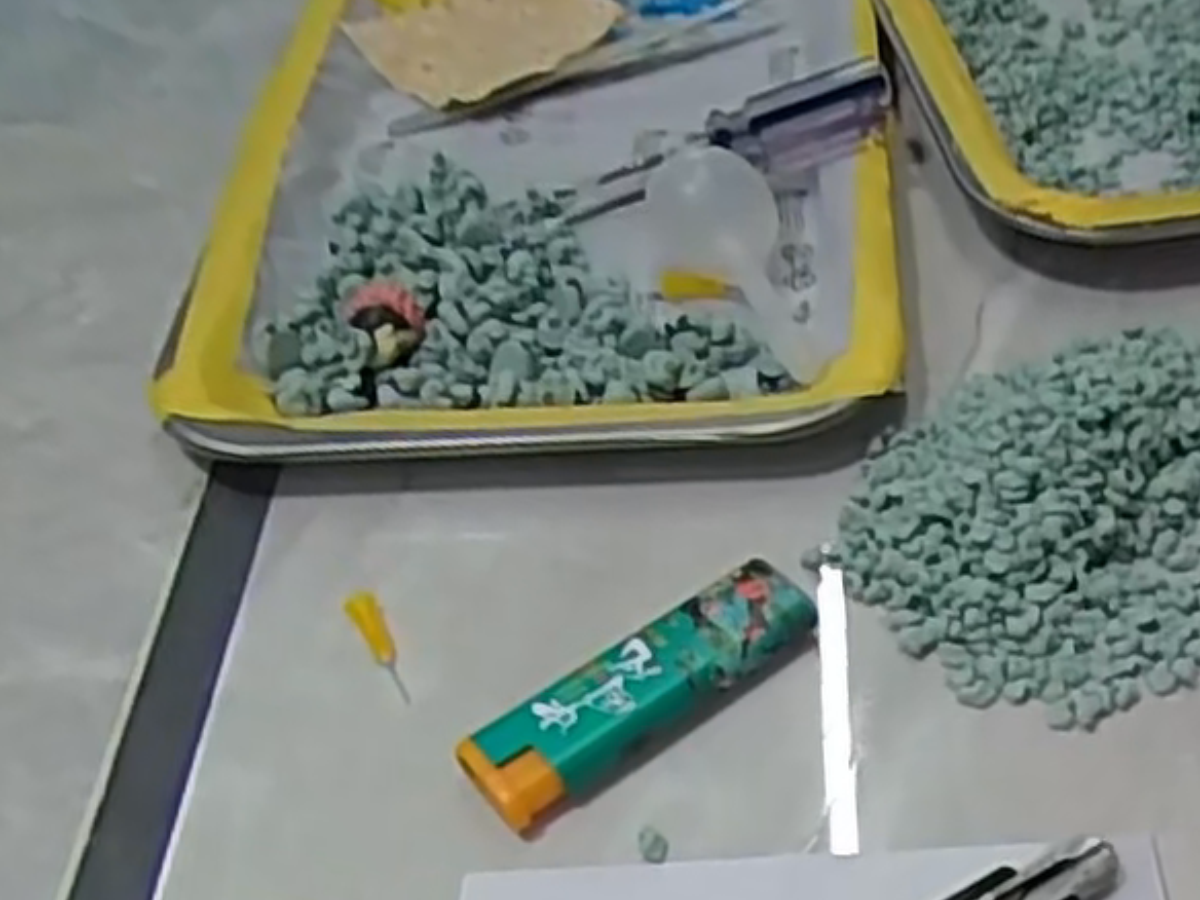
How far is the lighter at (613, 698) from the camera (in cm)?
30.6
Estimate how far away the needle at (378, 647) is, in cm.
32.4
